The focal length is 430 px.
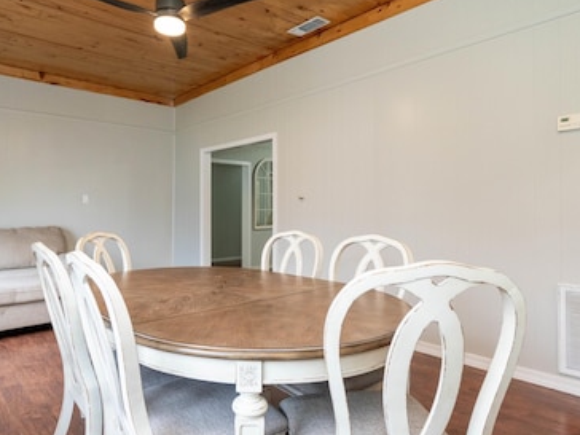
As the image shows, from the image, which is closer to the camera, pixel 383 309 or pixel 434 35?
pixel 383 309

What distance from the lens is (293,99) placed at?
4162 millimetres

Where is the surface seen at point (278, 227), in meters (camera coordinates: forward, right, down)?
(4.32, -0.14, 0.09)

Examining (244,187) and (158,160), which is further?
(244,187)

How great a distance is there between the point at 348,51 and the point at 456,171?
4.65 ft

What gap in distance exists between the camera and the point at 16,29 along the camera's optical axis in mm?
3530

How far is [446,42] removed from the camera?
121 inches

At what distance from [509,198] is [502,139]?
38cm

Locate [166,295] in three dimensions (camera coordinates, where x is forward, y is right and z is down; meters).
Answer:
(1.77, -0.53, 0.33)

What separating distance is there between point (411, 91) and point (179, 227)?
3.60m

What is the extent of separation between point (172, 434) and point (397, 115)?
110 inches

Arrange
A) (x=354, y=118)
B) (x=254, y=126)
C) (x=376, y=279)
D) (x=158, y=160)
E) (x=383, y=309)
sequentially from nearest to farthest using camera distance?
(x=376, y=279)
(x=383, y=309)
(x=354, y=118)
(x=254, y=126)
(x=158, y=160)

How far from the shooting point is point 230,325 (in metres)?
1.35

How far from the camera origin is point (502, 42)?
283 centimetres

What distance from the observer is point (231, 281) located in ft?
7.07

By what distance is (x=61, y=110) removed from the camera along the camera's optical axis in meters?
4.81

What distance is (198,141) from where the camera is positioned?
542cm

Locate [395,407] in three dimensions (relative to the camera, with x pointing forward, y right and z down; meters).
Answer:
(1.05, 0.24, 0.45)

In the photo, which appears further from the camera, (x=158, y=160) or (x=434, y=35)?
(x=158, y=160)

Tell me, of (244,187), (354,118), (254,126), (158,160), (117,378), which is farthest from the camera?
(244,187)

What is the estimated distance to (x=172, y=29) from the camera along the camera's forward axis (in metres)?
2.71

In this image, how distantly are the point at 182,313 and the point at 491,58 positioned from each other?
2.57m

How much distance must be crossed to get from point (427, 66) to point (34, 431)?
329 cm
